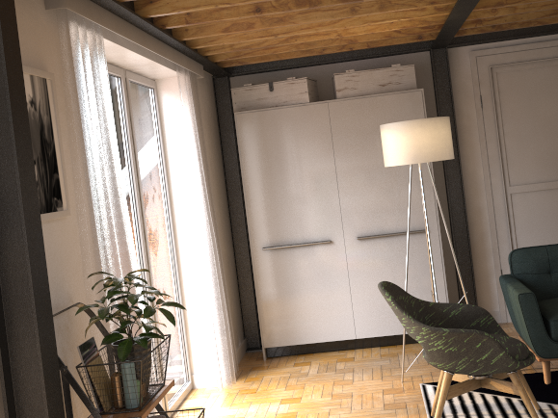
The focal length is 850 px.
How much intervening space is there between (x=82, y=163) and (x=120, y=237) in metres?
0.48

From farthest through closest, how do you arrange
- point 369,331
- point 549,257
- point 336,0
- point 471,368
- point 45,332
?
1. point 369,331
2. point 549,257
3. point 336,0
4. point 471,368
5. point 45,332

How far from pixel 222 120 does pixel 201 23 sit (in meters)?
2.52

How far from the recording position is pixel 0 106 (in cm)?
265

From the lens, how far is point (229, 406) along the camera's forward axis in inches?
222

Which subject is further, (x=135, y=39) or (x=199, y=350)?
(x=199, y=350)

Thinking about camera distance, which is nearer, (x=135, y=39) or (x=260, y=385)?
(x=135, y=39)

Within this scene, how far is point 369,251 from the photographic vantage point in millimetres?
6747

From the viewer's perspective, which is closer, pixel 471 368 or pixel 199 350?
pixel 471 368

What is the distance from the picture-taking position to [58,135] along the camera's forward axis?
3.39 meters

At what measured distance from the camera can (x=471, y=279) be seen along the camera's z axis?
23.5ft

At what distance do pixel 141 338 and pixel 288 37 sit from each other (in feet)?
11.0

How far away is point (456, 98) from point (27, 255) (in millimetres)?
5209

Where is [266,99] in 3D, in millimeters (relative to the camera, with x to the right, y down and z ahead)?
(-101, -880, 6834)

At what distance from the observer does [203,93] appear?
6.77 meters

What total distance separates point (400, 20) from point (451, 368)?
2.36 metres

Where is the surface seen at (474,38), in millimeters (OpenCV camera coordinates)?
(1627, -1423, 7043)

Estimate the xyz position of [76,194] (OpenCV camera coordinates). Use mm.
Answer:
(-842, -63, 3557)

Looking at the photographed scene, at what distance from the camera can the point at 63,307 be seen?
3.31 meters

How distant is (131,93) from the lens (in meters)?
5.50

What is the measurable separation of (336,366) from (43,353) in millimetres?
3994

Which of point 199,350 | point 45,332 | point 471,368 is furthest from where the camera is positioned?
point 199,350

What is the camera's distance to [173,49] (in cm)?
541
